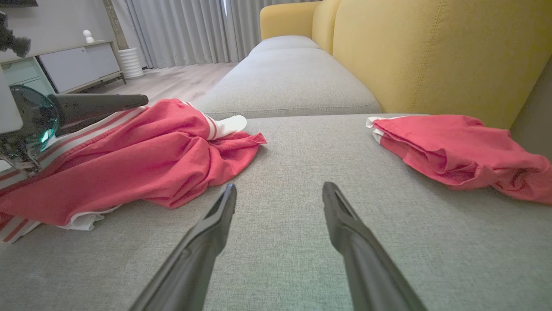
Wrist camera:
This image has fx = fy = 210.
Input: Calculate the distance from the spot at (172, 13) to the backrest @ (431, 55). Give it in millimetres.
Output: roughly 3790 millimetres
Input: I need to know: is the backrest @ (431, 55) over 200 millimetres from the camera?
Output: Yes
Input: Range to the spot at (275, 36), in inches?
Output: Maybe 95.2 inches.
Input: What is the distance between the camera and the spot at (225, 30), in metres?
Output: It's about 3.125 metres away.
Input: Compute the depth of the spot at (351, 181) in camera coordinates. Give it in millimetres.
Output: About 231 millimetres.
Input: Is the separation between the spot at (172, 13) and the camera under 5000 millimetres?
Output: Yes
